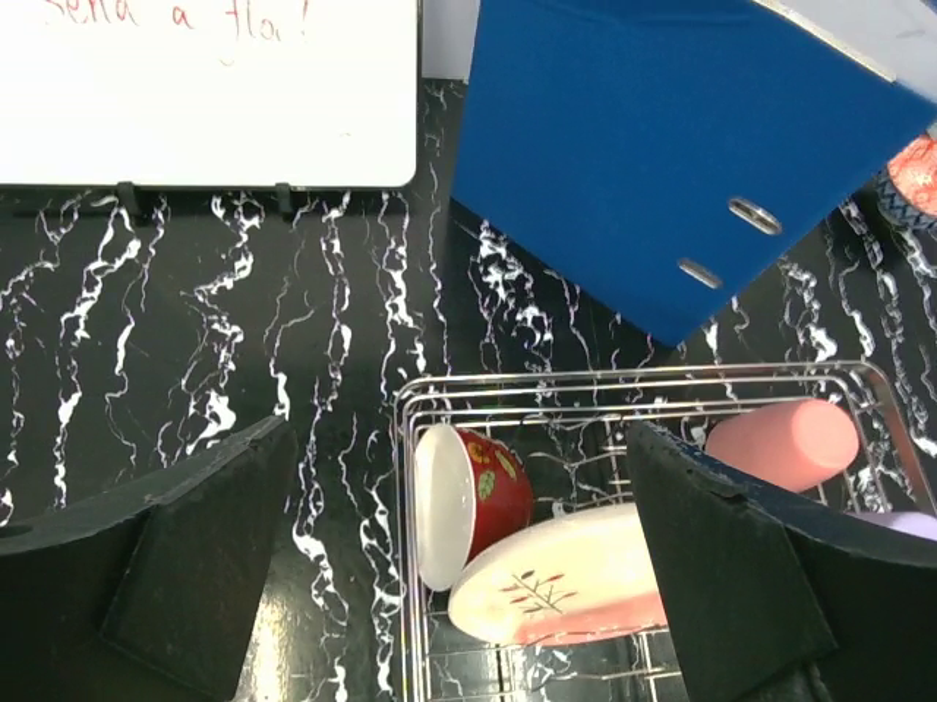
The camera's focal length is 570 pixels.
the plate at (567, 581) distance along gripper axis ... 4.6cm
the pink cup at (792, 445) left or right of hand ... right
the pink cup at (792, 445) forward distance from tips along the gripper's axis ... 13.6cm
side offset from the fingertips to the plate at (567, 581) ... 6.4cm to the right
